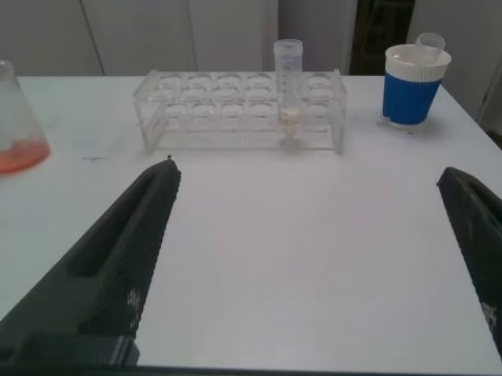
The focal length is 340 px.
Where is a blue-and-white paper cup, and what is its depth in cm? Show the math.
Location: (413, 80)
Opposite edges: (385, 80), (435, 92)
Size in pixels = √((435 - 385)² + (92 - 80)²) = 51 px
Real size ≈ 6.3 cm
Distance = focal length · real size / size in pixels = 340 · 6.3 / 51 = 42.0 cm
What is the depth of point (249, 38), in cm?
108.5
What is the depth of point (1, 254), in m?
0.294
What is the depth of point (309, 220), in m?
0.325
